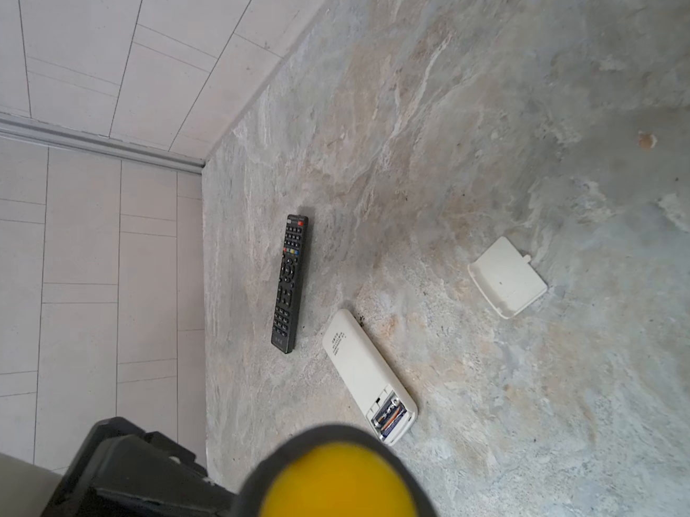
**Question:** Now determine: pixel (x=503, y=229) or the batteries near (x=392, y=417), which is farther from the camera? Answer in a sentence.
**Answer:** It would be the batteries near (x=392, y=417).

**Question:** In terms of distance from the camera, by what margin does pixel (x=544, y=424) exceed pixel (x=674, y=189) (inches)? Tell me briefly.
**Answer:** Roughly 1.4 in farther from the camera.

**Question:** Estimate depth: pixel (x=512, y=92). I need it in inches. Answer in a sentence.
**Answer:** I'd say 11.1 in.

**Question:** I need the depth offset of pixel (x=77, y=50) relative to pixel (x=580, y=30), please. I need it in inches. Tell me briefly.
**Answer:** About 11.3 in further away.

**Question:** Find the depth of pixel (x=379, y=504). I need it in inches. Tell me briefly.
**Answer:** Roughly 1.8 in from the viewpoint.

